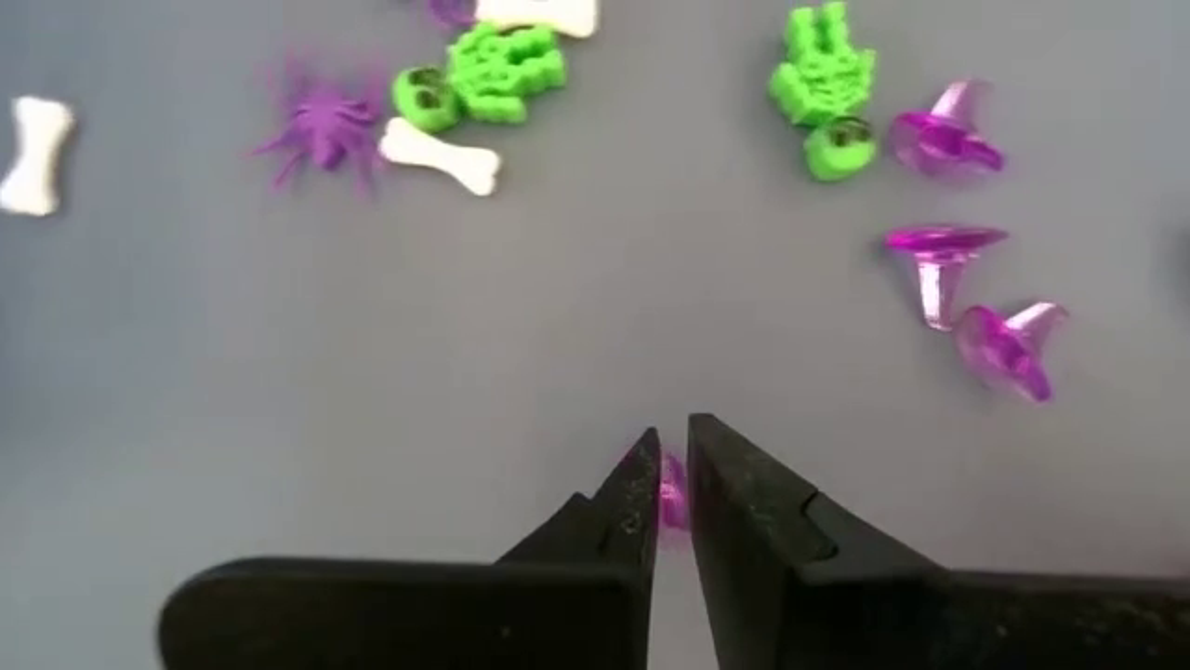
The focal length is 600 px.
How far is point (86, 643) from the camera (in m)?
0.131
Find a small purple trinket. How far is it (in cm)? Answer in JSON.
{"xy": [997, 341], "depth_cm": 12.4}
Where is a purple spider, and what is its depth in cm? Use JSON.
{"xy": [328, 133], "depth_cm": 12.7}
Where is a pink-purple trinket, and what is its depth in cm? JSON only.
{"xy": [939, 147], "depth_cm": 12.5}
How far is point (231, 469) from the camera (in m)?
0.131
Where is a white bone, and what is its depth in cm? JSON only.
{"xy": [43, 118], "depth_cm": 12.7}
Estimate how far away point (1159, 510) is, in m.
0.129
